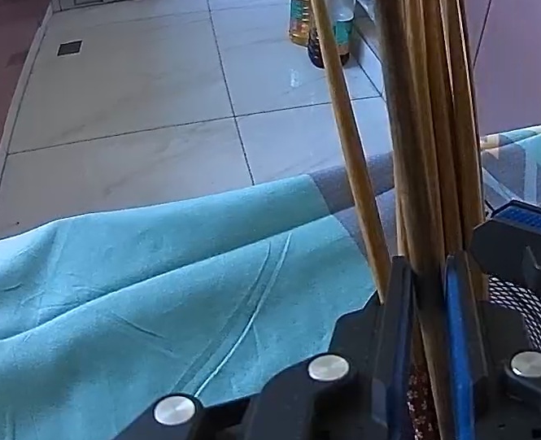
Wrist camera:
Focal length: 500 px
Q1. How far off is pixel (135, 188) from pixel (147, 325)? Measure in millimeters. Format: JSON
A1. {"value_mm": 1174}

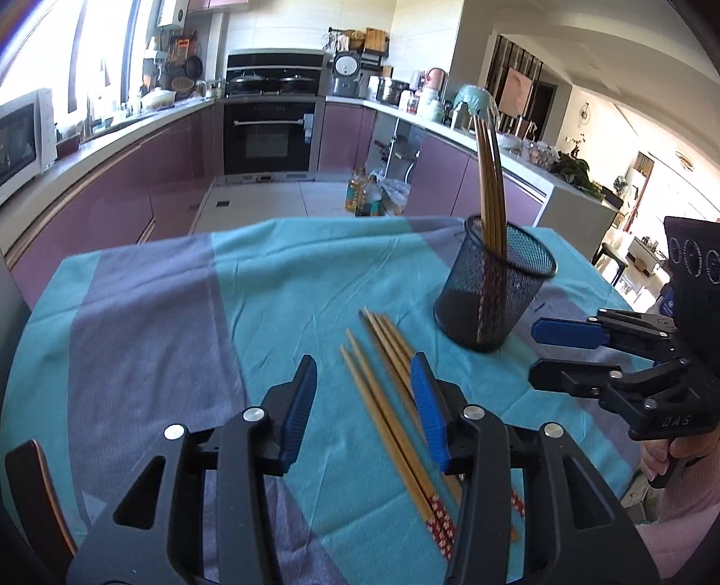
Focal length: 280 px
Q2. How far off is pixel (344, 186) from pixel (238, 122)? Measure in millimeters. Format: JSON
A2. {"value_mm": 1112}

